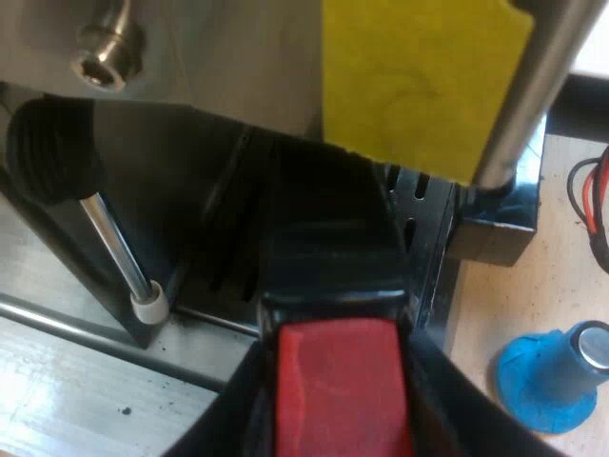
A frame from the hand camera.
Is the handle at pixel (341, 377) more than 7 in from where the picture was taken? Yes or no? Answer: No.
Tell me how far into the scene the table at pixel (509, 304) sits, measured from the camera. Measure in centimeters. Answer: 32.7
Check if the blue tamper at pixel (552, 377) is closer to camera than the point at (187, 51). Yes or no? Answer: No.
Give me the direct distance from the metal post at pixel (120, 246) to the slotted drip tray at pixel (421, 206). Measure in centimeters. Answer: 15.5
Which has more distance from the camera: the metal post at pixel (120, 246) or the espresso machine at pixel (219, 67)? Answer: metal post
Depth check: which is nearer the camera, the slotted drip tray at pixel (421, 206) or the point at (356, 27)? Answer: point at (356, 27)
